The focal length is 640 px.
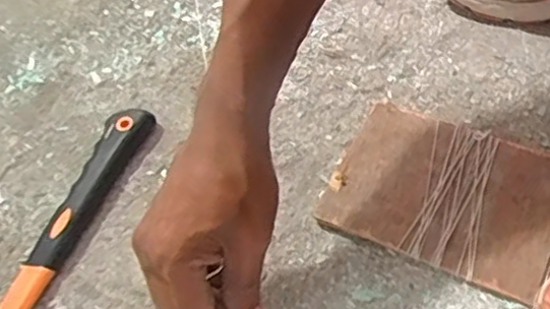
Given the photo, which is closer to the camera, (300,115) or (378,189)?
(378,189)

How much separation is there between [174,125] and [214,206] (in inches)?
8.90

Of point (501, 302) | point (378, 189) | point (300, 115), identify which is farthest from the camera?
point (300, 115)

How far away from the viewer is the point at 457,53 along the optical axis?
0.570 m

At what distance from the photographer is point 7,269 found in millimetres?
556

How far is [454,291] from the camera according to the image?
18.57 inches

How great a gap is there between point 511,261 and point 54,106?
1.422 ft

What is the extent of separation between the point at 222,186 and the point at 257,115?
0.048 metres

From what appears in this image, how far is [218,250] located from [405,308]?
161 millimetres

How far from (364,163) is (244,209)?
6.42 inches

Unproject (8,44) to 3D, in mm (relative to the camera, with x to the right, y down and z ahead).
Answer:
(-263, -114, 686)

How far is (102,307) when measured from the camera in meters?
0.526

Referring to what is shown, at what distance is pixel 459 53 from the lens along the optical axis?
57.0 cm

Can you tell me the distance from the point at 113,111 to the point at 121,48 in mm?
74

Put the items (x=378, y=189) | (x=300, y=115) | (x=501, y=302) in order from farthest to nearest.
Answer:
(x=300, y=115) > (x=378, y=189) > (x=501, y=302)

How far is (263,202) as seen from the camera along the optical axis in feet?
1.327

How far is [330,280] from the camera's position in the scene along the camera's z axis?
19.54 inches

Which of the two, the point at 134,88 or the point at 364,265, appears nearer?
the point at 364,265

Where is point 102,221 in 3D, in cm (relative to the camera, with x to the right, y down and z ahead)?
(-13.7, 5.2, 56.1)

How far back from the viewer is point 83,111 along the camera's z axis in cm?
62.4

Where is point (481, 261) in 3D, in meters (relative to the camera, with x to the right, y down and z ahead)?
(0.154, 0.080, 0.468)

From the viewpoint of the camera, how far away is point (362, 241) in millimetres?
506

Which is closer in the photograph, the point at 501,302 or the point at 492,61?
the point at 501,302
